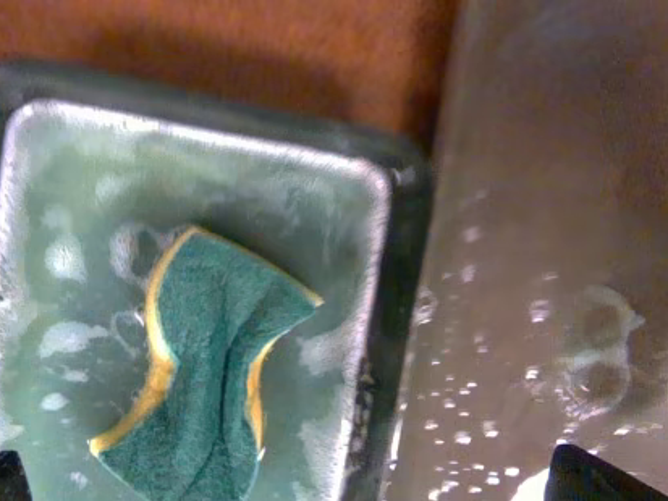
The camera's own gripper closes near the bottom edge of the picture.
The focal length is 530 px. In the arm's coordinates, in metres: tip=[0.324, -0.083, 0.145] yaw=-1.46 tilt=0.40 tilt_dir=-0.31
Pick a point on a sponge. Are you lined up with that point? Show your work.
Sponge: at (227, 301)
Spot straight below the gripper: (236, 342)
Gap right in the picture ≈ -0.004 m
Gap up in the picture ≈ 0.018 m
Picture right, in the arm's axes = (cos(yaw), sin(yaw)) = (cos(-1.46), sin(-1.46)) = (0.111, -0.994)
Picture up, in the arm's axes = (-sin(yaw), cos(yaw)) = (0.994, 0.111)
Move = gap right × picture right + gap up × picture up = -0.004 × (0.111, -0.994) + 0.018 × (0.994, 0.111) = (0.017, 0.006) m
Goal = tip + move = (0.324, -0.083) + (0.017, 0.006) = (0.341, -0.077) m
Distance to move = √(0.017² + 0.006²) = 0.018 m
Lined up (within 0.02 m)? 0.018 < 0.02, so yes
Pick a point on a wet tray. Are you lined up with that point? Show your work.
Wet tray: at (101, 160)
Spot straight below the gripper: (236, 342)
Gap right in the picture ≈ -0.059 m
Gap up in the picture ≈ 0.078 m
Picture right, in the arm's axes = (cos(yaw), sin(yaw)) = (cos(-1.46), sin(-1.46)) = (0.111, -0.994)
Picture up, in the arm's axes = (-sin(yaw), cos(yaw)) = (0.994, 0.111)
Move = gap right × picture right + gap up × picture up = -0.059 × (0.111, -0.994) + 0.078 × (0.994, 0.111) = (0.071, 0.067) m
Goal = tip + move = (0.324, -0.083) + (0.071, 0.067) = (0.395, -0.016) m
Distance to move = √(0.071² + 0.067²) = 0.098 m
Lined up (within 0.02 m)? 0.098 ≥ 0.02, so no
